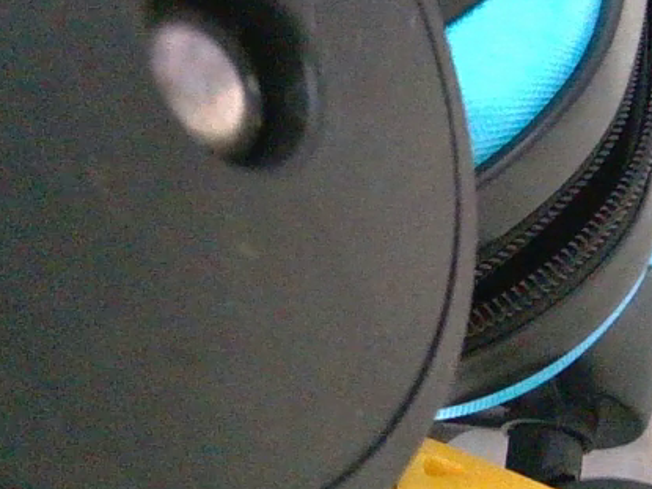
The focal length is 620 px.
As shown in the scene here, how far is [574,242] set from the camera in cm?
9.9

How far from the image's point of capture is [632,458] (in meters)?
0.17

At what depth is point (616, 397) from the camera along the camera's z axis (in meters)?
0.15

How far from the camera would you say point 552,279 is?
9.8cm

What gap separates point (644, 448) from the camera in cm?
16.7

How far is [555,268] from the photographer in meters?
0.10

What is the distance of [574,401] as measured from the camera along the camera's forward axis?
15.3 centimetres

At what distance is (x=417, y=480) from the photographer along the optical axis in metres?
0.08

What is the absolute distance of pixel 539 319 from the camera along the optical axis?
0.10 m
